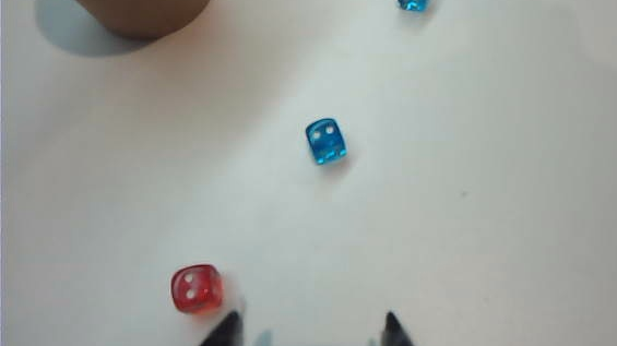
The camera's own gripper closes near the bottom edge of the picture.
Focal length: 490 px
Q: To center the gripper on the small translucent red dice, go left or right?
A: Left.
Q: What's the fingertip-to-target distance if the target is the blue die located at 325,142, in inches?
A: About 3.1 inches.
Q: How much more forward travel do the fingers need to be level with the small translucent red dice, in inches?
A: About 1.6 inches.
